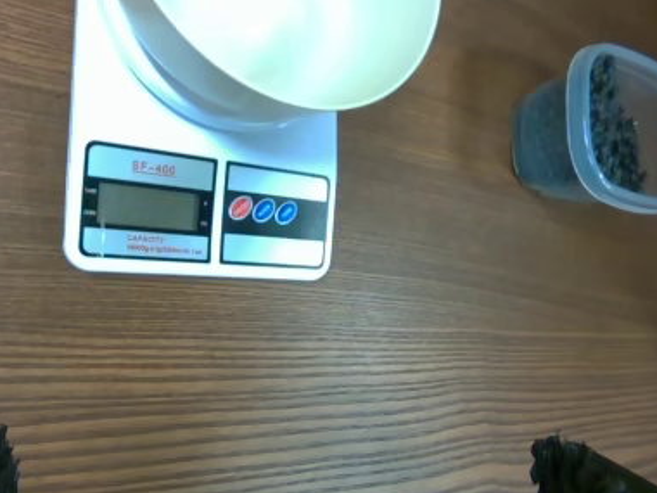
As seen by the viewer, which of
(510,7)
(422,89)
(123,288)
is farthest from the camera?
(510,7)

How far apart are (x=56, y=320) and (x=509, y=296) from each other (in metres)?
0.34

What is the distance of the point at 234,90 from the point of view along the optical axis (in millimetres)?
229

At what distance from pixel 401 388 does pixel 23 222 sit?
0.26 m

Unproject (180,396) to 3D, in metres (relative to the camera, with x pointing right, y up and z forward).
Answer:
(-0.081, -0.082, 0.298)

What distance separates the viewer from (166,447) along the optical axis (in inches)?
11.44

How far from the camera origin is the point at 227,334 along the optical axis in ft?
1.04

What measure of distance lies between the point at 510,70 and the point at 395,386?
284mm

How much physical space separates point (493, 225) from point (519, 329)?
87 millimetres

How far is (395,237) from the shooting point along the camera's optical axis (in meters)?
0.40

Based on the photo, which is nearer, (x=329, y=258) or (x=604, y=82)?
(x=329, y=258)

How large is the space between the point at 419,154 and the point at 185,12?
0.20 meters

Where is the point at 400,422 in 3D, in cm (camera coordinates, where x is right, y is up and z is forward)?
(4.8, -12.1, 38.3)

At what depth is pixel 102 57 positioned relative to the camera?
268 mm

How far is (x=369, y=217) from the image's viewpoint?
1.260ft

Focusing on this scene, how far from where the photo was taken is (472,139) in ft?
1.48

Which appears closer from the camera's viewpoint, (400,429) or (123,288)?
(123,288)

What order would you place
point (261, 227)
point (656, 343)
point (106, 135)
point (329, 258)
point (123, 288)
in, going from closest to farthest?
1. point (106, 135)
2. point (123, 288)
3. point (261, 227)
4. point (329, 258)
5. point (656, 343)

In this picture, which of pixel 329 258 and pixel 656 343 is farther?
pixel 656 343

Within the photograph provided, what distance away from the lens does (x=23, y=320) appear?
0.843 feet

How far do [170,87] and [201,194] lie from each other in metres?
0.06

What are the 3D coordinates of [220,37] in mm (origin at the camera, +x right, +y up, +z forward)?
(-56, 108, 291)

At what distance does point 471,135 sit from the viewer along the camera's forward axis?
1.475 feet
